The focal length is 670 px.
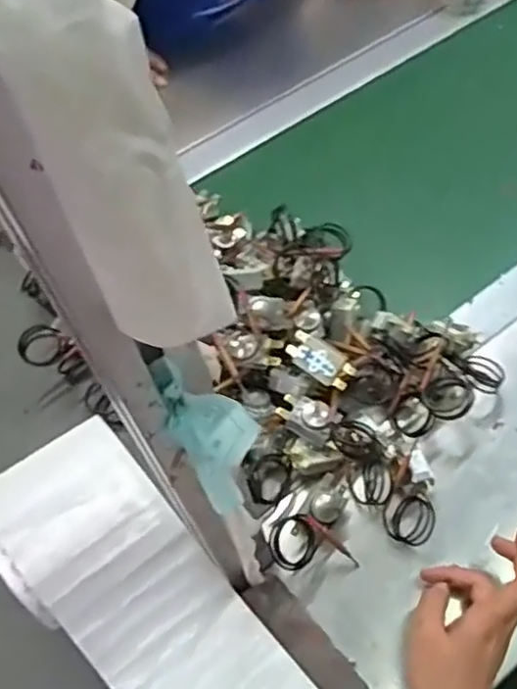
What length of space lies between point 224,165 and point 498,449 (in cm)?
46.3

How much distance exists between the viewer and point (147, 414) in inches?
11.90

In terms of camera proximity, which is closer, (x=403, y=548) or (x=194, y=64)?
(x=403, y=548)

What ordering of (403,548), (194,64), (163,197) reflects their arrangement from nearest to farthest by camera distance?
1. (163,197)
2. (403,548)
3. (194,64)

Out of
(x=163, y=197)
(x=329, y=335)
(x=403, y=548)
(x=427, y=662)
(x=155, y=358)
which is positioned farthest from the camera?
(x=329, y=335)

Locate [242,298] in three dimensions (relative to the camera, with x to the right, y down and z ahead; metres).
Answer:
(-0.012, -0.036, 0.545)

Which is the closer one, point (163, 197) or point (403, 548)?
point (163, 197)

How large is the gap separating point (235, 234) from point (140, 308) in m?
0.389

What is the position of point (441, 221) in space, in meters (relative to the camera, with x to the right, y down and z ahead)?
(0.223, -0.148, 0.813)

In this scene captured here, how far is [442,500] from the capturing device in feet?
1.765

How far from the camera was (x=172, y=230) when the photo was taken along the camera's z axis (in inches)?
8.16

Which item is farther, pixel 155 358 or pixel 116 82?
pixel 155 358

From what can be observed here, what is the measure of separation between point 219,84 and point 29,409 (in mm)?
553

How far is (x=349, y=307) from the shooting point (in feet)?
1.962

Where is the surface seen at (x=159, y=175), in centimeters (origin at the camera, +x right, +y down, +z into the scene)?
(-2.7, -4.6, 19.5)

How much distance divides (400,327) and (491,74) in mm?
463

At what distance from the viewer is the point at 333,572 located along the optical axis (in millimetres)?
512

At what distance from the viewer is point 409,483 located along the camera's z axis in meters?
0.515

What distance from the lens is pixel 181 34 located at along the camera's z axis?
0.943 m

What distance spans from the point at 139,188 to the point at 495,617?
1.192 feet

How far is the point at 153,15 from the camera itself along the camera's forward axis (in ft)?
3.057

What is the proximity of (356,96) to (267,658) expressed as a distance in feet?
2.225

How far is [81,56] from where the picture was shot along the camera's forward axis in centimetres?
16.2
